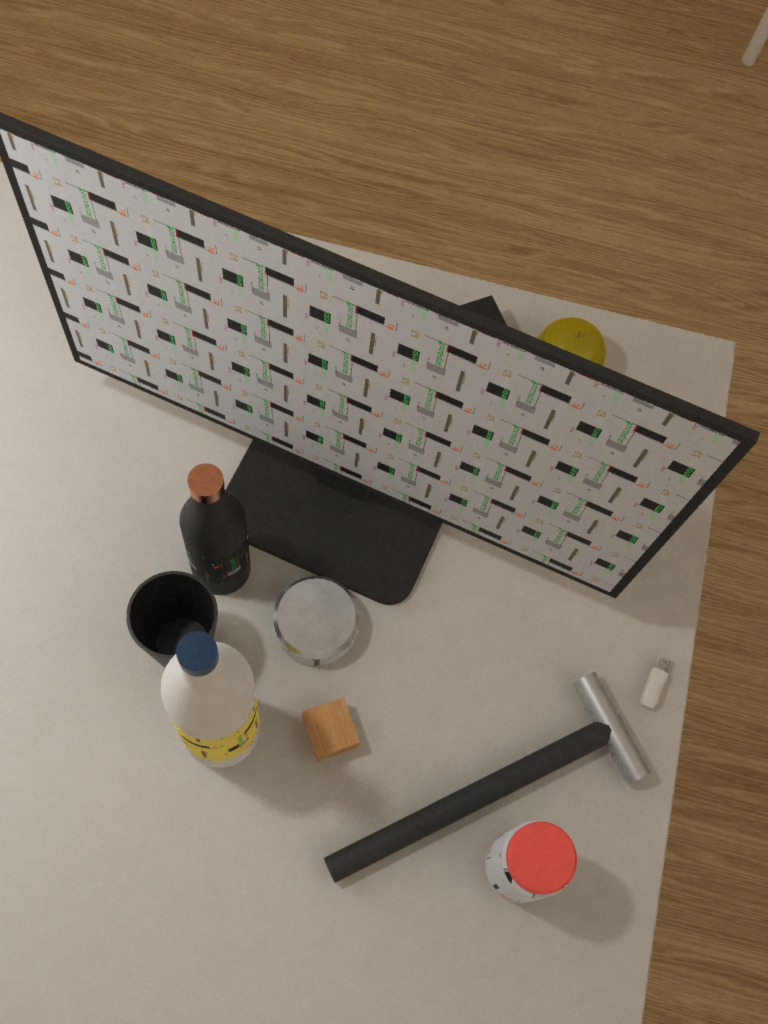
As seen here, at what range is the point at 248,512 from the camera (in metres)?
1.185

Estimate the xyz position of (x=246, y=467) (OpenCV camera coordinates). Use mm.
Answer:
(-144, -47, 1203)

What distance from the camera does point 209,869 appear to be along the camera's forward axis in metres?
1.065

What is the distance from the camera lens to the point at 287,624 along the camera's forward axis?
3.671 feet

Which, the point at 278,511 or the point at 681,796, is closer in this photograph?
the point at 278,511

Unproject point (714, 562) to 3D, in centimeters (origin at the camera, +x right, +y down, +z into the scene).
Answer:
(57.6, 8.8, 199.9)

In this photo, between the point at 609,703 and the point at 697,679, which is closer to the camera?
the point at 609,703

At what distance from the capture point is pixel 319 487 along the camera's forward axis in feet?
3.939

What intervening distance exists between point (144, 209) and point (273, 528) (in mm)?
417

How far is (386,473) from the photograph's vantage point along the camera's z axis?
3.550ft

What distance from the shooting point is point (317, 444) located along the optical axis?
109.0 centimetres

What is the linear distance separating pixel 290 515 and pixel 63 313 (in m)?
0.300

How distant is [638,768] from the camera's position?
43.40 inches

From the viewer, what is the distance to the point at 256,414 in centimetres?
108.9

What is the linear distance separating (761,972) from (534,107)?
1.656m

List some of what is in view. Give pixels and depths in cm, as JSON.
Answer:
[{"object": "plug", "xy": [655, 683], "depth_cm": 114.7}, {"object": "hammer", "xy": [504, 782], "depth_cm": 108.9}]

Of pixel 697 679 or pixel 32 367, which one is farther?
pixel 697 679

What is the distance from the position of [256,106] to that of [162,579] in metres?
1.500
